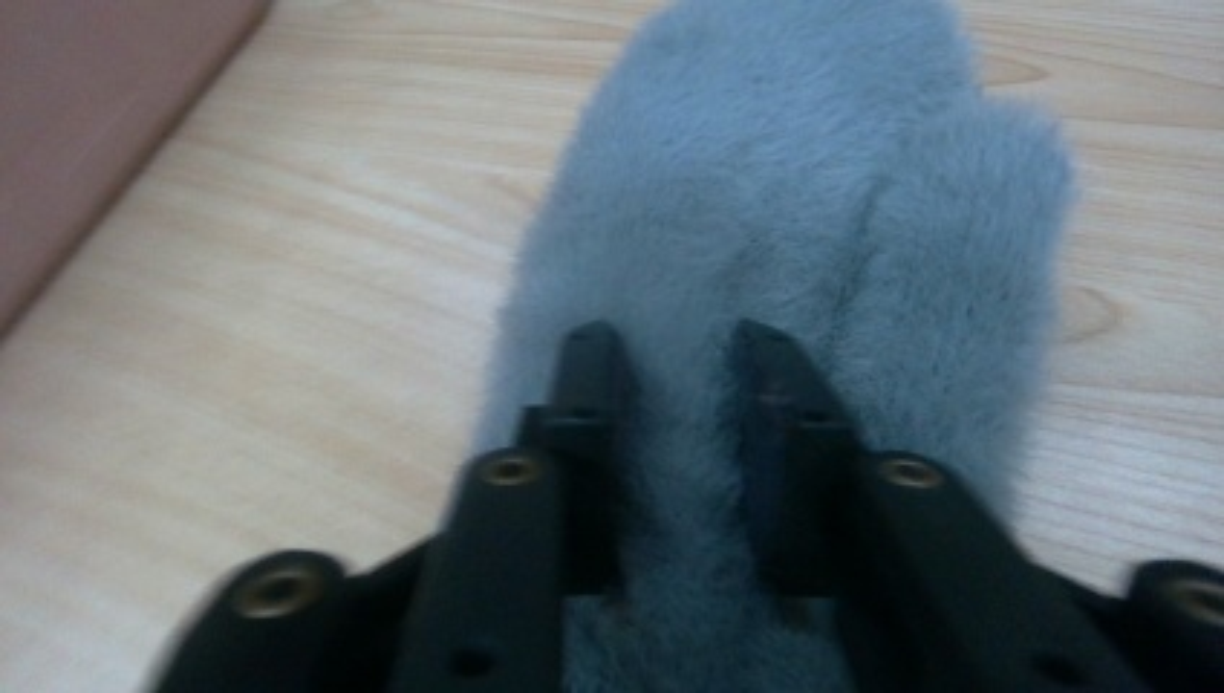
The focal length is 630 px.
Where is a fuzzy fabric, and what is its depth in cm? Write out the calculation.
Position in the image: (801, 189)
Edges: (513, 297), (1031, 401)
Span in the image = sqrt((1031 - 513)^2 + (401 - 297)^2) = 528 px
Actual span: about 9.9 cm
Distance from the camera = focal length * actual span / span in the image = 630 * 9.9 / 528 = 11.8 cm
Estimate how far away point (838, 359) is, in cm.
10.5
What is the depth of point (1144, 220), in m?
0.131
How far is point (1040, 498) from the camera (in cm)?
11.0
